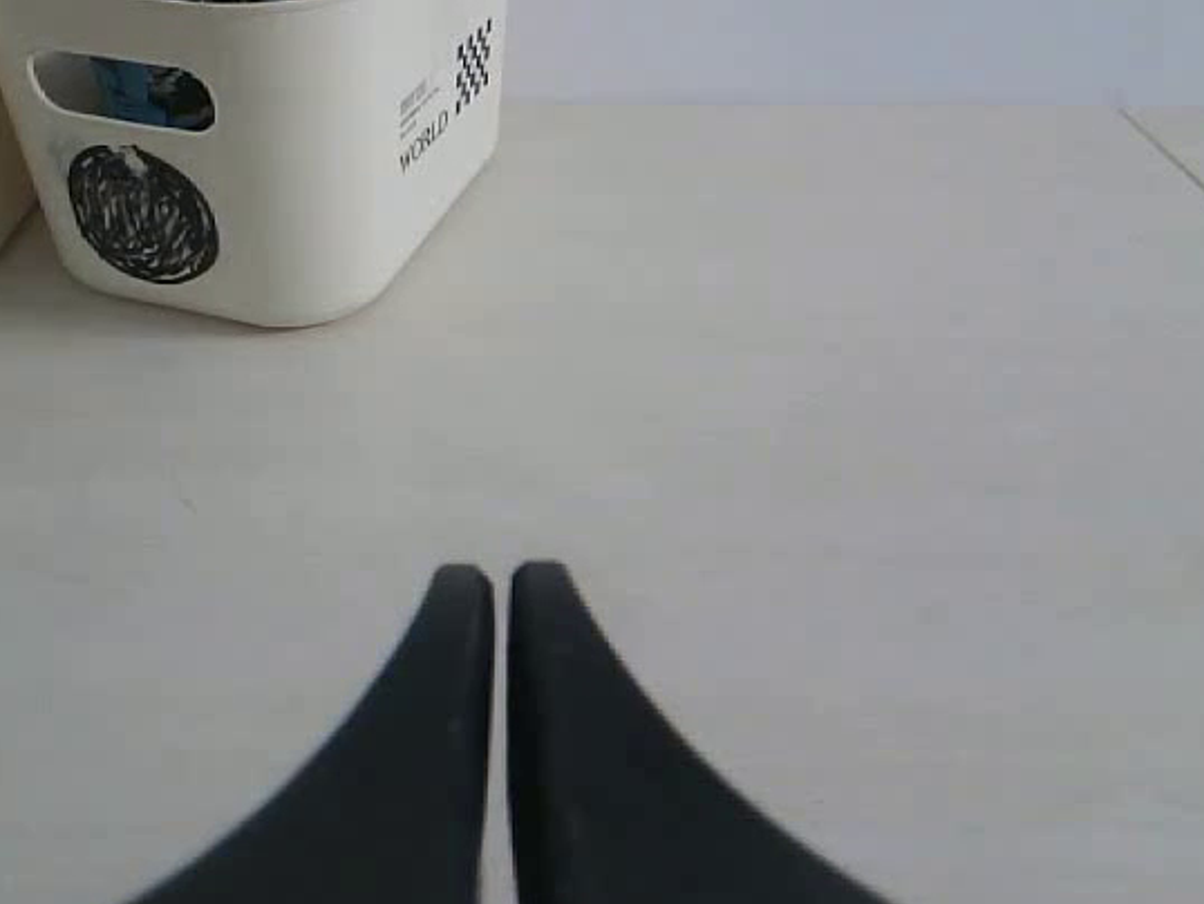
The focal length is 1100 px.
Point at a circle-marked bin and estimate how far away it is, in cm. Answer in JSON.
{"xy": [278, 218], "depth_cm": 42.9}
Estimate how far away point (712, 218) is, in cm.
55.0
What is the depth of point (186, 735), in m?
0.309
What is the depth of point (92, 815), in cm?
28.9
